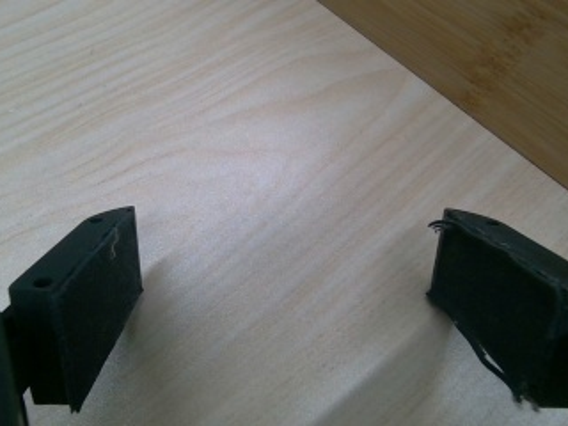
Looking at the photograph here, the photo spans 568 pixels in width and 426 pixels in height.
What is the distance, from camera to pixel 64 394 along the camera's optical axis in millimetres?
60

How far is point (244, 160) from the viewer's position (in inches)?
4.75

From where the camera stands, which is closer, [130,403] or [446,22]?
[130,403]

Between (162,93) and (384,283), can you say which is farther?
(162,93)

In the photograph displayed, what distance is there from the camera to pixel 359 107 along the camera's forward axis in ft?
0.439

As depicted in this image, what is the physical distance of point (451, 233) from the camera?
8.6 centimetres

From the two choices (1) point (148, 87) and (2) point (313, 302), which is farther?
(1) point (148, 87)

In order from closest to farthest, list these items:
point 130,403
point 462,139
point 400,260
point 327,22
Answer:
point 130,403 → point 400,260 → point 462,139 → point 327,22

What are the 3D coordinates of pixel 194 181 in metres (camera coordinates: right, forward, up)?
(-0.028, 0.116, 0.010)

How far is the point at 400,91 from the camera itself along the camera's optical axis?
0.138 meters

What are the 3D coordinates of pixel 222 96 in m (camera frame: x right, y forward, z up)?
(-0.022, 0.133, 0.041)

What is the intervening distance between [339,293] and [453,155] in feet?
0.198

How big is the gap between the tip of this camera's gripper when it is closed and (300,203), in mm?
11

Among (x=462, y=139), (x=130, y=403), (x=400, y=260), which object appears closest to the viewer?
(x=130, y=403)

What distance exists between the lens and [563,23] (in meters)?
0.100

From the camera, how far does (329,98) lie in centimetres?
13.5

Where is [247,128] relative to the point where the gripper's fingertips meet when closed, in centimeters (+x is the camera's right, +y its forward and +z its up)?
(-1.3, 1.3, 3.5)

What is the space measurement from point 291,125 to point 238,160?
0.023m

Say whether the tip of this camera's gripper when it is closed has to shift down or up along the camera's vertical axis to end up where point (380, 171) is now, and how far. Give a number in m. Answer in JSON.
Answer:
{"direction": "up", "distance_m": 0.020}

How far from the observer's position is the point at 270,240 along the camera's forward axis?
0.356 ft

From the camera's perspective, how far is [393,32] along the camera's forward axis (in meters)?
0.140

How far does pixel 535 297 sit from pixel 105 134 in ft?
0.400

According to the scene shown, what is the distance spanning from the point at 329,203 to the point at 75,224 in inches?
2.92

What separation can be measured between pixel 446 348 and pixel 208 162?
0.274 ft

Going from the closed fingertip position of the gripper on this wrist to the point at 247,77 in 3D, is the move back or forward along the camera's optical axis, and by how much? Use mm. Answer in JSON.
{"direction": "forward", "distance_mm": 24}

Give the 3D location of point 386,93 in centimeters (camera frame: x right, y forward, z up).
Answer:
(3.5, 13.8, 4.2)
